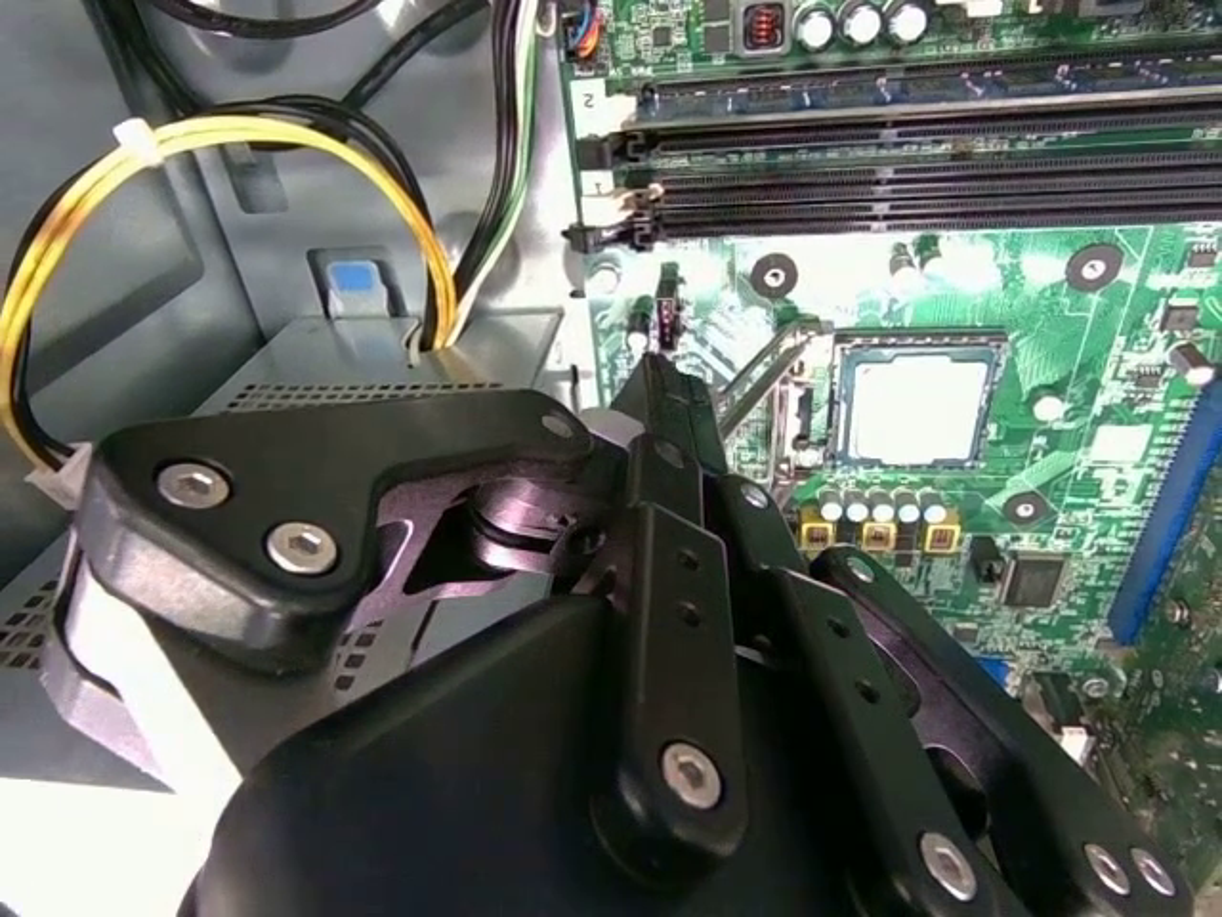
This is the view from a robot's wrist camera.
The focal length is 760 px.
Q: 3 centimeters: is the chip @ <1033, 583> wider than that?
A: no
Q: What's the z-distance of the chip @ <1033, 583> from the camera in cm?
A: 23.6
